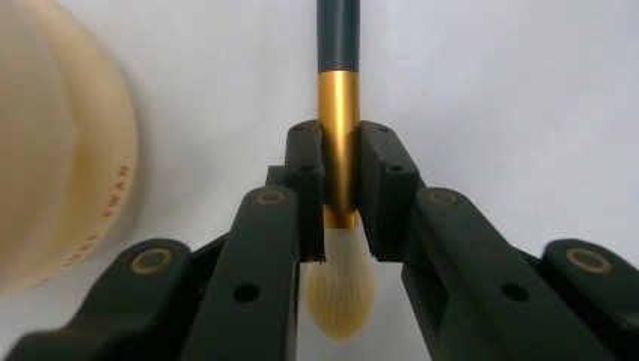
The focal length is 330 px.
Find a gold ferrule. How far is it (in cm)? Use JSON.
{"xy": [338, 94], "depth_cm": 10.0}
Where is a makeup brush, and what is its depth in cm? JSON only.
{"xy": [339, 280], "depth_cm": 9.4}
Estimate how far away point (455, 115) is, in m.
0.13
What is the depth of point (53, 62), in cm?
7.9
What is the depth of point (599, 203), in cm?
13.4
